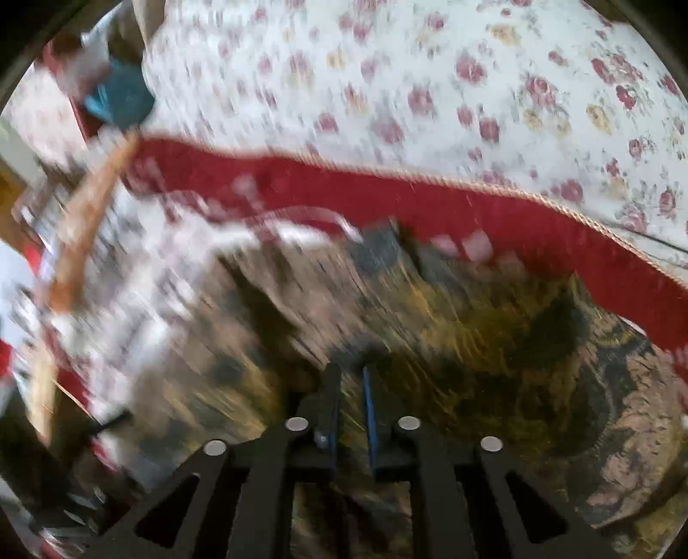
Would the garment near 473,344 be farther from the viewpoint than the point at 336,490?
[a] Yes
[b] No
[a] Yes

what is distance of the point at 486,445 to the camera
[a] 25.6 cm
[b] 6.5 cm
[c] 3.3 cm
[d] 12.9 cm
[b] 6.5 cm

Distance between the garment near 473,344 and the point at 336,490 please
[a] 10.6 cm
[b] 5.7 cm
[a] 10.6 cm

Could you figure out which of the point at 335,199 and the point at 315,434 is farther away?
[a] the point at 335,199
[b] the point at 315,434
[a] the point at 335,199

